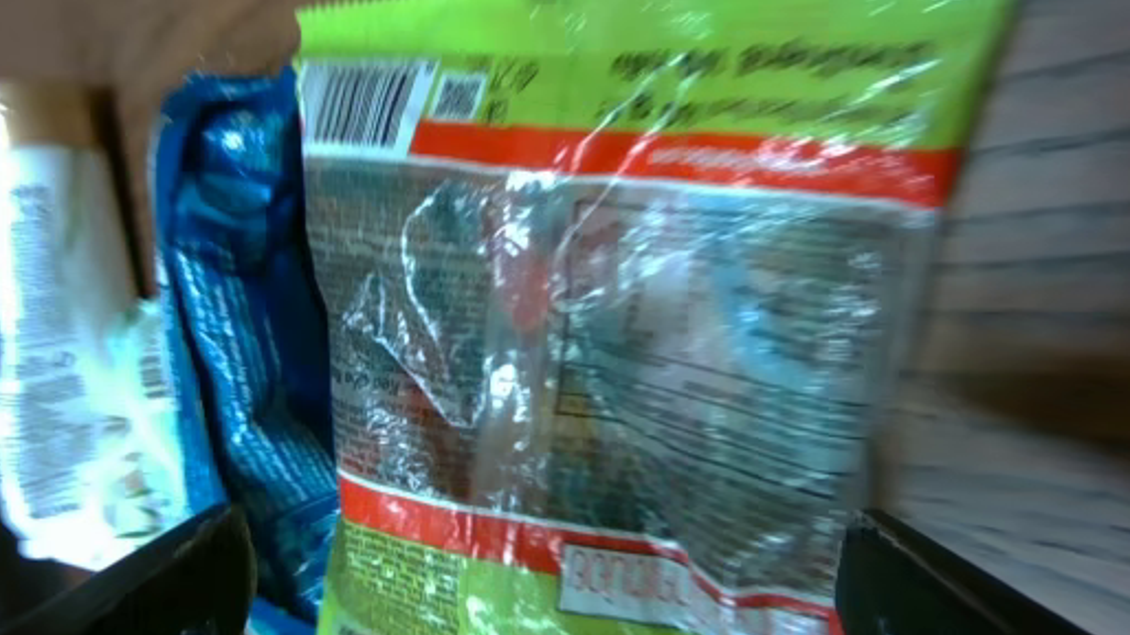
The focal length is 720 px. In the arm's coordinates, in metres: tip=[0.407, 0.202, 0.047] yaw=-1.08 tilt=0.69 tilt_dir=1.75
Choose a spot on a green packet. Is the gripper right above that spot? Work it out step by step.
Green packet: at (632, 150)
Going straight down, the gripper lands at: (681, 440)
Error right in the image: about -0.013 m
Error up in the image: about 0.049 m
Image right, in the arm's axes = (cos(yaw), sin(yaw)) = (cos(-1.08), sin(-1.08)) = (0.471, -0.882)
Image up, in the arm's axes = (-sin(yaw), cos(yaw)) = (0.882, 0.471)
Move = error right * image right + error up * image up = -0.013 * (0.471, -0.882) + 0.049 * (0.882, 0.471) = (0.037, 0.035) m
Target = tip + move = (0.407, 0.202) + (0.037, 0.035) = (0.444, 0.237) m
Distance to move = sqrt(0.037^2 + 0.035^2) = 0.051 m
Lined up (within 0.02 m)? 0.051 >= 0.02, so no
